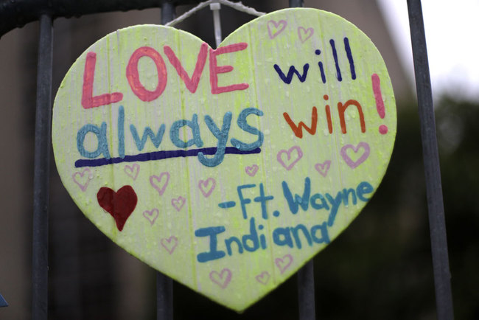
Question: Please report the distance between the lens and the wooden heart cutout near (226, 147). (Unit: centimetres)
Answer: 79.3 centimetres

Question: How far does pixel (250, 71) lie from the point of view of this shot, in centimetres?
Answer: 80.3 centimetres

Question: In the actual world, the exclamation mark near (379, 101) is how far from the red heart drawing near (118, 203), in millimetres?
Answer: 248 millimetres

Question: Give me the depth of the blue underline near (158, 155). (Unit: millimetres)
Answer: 795 millimetres

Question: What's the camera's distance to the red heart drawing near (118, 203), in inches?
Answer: 31.5 inches

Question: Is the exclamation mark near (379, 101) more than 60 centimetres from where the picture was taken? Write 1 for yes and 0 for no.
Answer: 1

